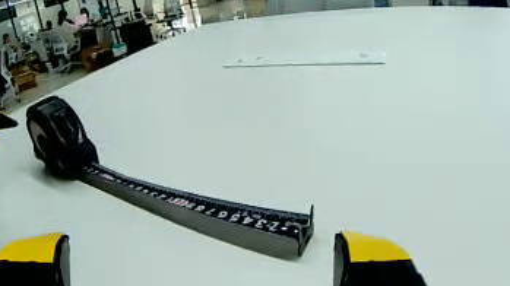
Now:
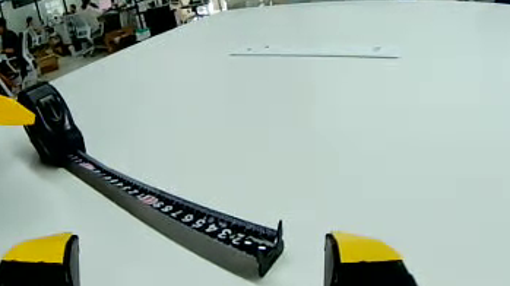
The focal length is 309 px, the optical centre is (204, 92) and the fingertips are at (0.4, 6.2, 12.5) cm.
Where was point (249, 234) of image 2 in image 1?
[283, 221]
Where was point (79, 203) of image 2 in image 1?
[99, 211]
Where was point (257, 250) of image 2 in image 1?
[295, 233]
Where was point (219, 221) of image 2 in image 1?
[253, 213]
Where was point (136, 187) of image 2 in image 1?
[163, 192]
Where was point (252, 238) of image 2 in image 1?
[287, 224]
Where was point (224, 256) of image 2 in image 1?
[262, 243]
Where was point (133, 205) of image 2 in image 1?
[164, 208]
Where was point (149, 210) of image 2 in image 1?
[182, 212]
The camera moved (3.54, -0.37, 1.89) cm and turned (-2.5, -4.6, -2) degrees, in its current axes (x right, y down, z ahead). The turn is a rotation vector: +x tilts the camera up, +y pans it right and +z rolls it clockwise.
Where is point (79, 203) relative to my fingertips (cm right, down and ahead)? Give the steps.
Match in image 1: (99, 211)
Lens distortion: too large to triangulate
Depth ≈ 23.2 cm
Right of the camera ≈ -10.4 cm
Down from the camera ≈ 9.3 cm
Offset = (right, down, depth) − fingertips = (-10.4, 9.3, 23.2) − (0.4, 6.2, 12.5) = (-10.8, 3.1, 10.7) cm
If I closed now, would that point be between the fingertips? no
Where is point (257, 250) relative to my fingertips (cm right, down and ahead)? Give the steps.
Match in image 1: (295, 233)
Lens distortion: significant, but it mostly cancels in the depth
Corrected for the turn = (295, 233) rotated by (2.5, 4.6, 2) degrees = (316, 224)
Shift in x = 316 − 257 = 59 px
Pixels from centre = 316 − 204 = 112 px
Depth = (focal length × move right − pixels from centre × move ahead) ÷ shift = (309 × 3.54 − 112 × 1.89) ÷ 59 = (1093.86 − 211.68) ÷ 59 = 882.18 ÷ 59 = 15.0 cm
Right of the camera ≈ 2.9 cm
Down from the camera ≈ 8.6 cm
Offset = (right, down, depth) − fingertips = (2.9, 8.6, 15.0) − (0.4, 6.2, 12.5) = (2.5, 2.4, 2.5) cm
If I closed now, would that point be between the fingertips? no
